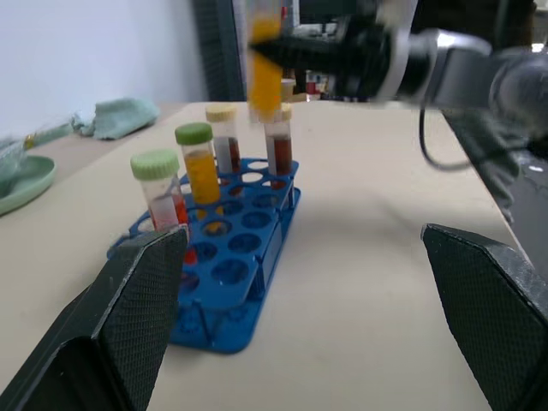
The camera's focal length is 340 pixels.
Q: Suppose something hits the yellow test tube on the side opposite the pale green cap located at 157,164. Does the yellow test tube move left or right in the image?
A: left
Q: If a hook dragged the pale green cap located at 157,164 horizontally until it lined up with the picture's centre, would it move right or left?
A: right
